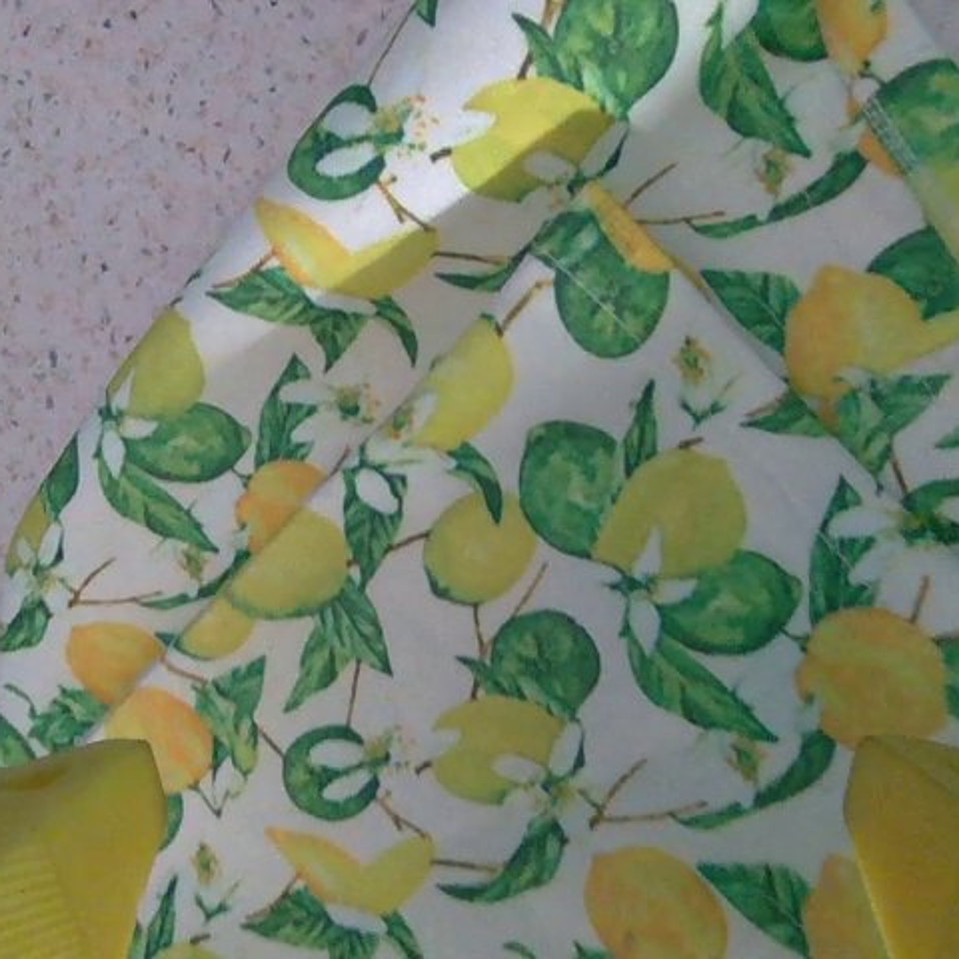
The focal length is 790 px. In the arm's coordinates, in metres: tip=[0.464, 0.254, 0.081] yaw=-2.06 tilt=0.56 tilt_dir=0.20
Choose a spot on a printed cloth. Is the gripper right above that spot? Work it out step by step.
Printed cloth: at (528, 520)
Going straight down, the gripper lands at: (601, 676)
Error right in the picture ≈ -0.012 m
Error up in the picture ≈ 0.027 m
Picture right, in the arm's axes = (cos(yaw), sin(yaw)) = (cos(-2.06), sin(-2.06)) = (-0.470, -0.883)
Picture up, in the arm's axes = (-sin(yaw), cos(yaw)) = (0.883, -0.470)
Move = error right × picture right + error up × picture up = -0.012 × (-0.470, -0.883) + 0.027 × (0.883, -0.470) = (0.029, -0.002) m
Goal = tip + move = (0.464, 0.254) + (0.029, -0.002) = (0.493, 0.252) m
Distance to move = √(0.029² + (-0.002)²) = 0.029 m
Lined up (within 0.02 m)? 0.029 ≥ 0.02, so no
